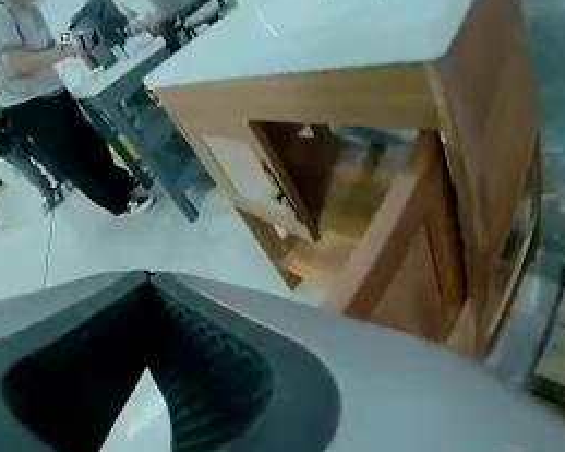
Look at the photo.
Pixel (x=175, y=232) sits 1.56 m from the camera.
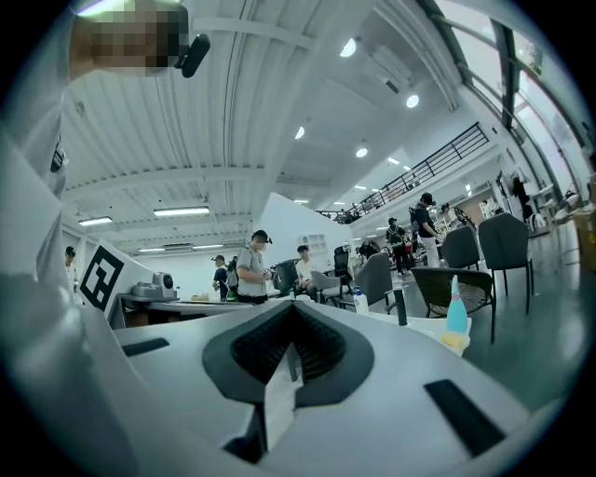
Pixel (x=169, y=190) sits 2.10 m from the camera.
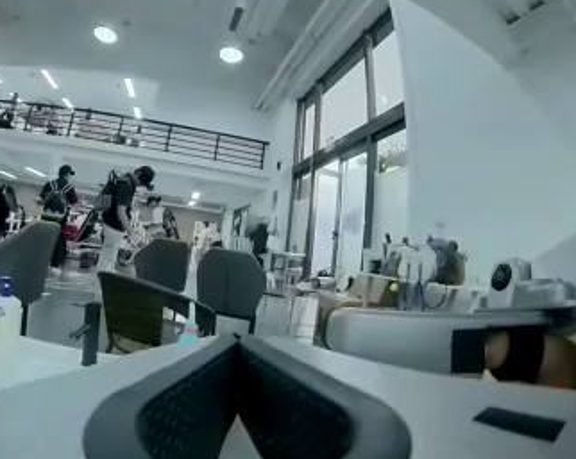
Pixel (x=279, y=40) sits 5.05 m from the camera.
